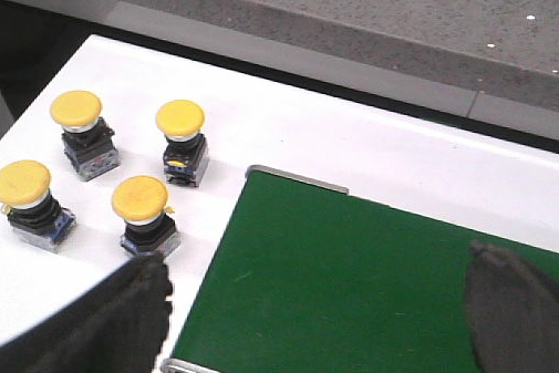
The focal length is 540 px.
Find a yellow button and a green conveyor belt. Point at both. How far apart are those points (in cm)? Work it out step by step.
Yellow button: pixel (179, 118), depth: about 43.2 cm
Green conveyor belt: pixel (330, 302), depth: about 35.6 cm
Offset in the image plane: about 17.3 cm
Depth offset = 43.2 - 35.6 = 7.6 cm
Distance = sqrt(offset in the image plane^2 + depth offset^2) = sqrt(17.3^2 + 7.6^2) = 18.9 cm
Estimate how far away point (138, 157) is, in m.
0.50
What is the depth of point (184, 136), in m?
0.43
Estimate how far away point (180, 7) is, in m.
0.53
